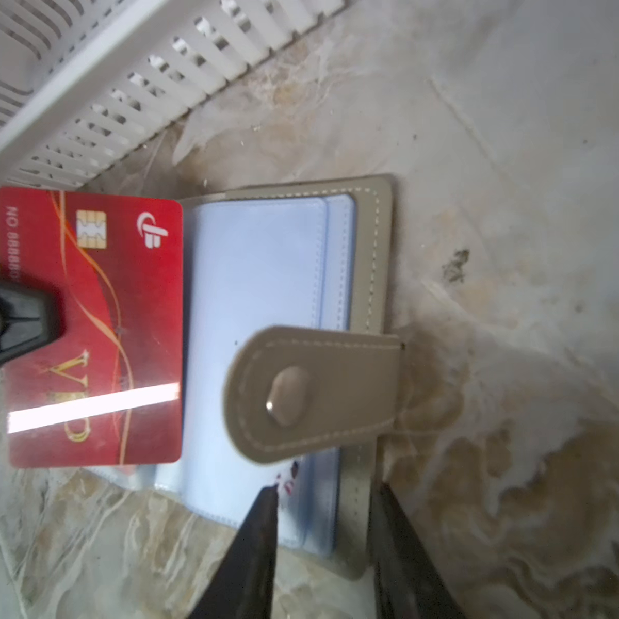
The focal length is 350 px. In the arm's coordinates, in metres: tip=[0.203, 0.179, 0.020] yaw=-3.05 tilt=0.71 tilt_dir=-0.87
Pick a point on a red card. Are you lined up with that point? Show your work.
Red card: at (115, 299)
Where the gripper would land if it went straight down: (330, 502)
Error right in the image ≈ -0.069 m
Error up in the image ≈ 0.055 m
Image right, in the arm's axes = (cos(yaw), sin(yaw)) = (cos(-3.05), sin(-3.05)) = (-0.996, -0.091)
Image up, in the arm's axes = (-sin(yaw), cos(yaw)) = (0.091, -0.996)
Move = error right × image right + error up × image up = -0.069 × (-0.996, -0.091) + 0.055 × (0.091, -0.996) = (0.074, -0.049) m
Target = tip + move = (0.203, 0.179) + (0.074, -0.049) = (0.277, 0.130) m
Distance to move = √(0.074² + (-0.049)²) = 0.089 m
Lined up (within 0.02 m)? 0.089 ≥ 0.02, so no
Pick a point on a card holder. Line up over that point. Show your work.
Card holder: at (261, 267)
Where the gripper would land if it went straight down: (330, 502)
Error right in the image ≈ -0.023 m
Error up in the image ≈ 0.063 m
Image right, in the arm's axes = (cos(yaw), sin(yaw)) = (cos(-3.05), sin(-3.05)) = (-0.996, -0.091)
Image up, in the arm's axes = (-sin(yaw), cos(yaw)) = (0.091, -0.996)
Move = error right × image right + error up × image up = -0.023 × (-0.996, -0.091) + 0.063 × (0.091, -0.996) = (0.029, -0.061) m
Target = tip + move = (0.203, 0.179) + (0.029, -0.061) = (0.232, 0.118) m
Distance to move = √(0.029² + (-0.061)²) = 0.068 m
Lined up already (within 0.02 m)? 0.068 ≥ 0.02, so no
